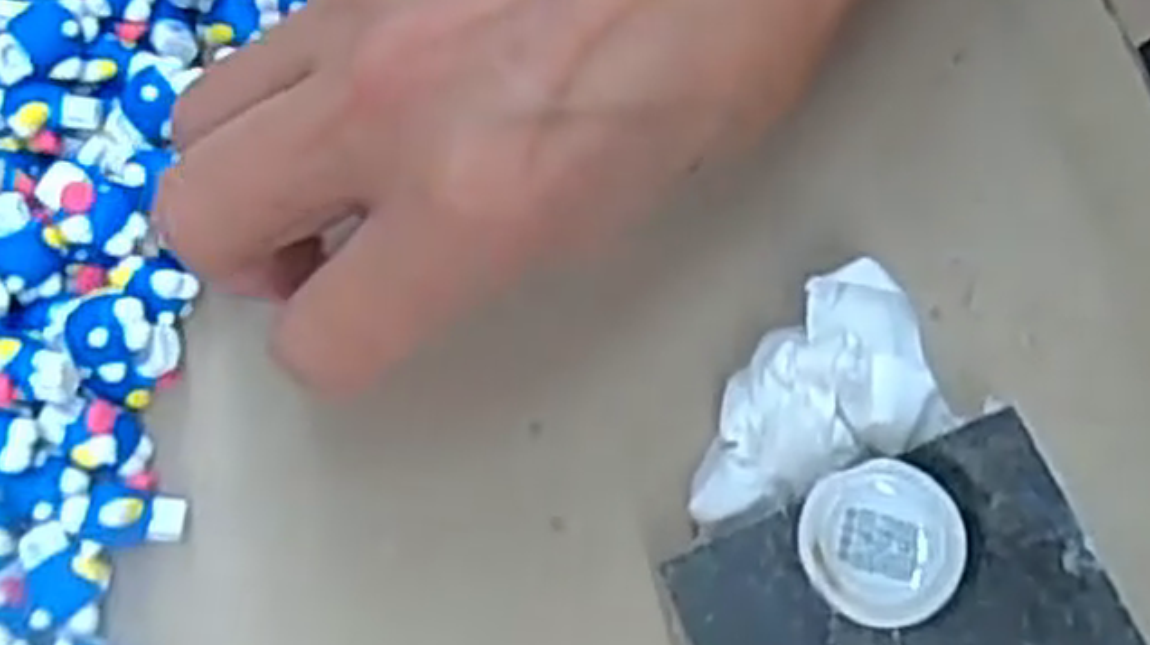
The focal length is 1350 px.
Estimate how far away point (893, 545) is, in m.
0.239
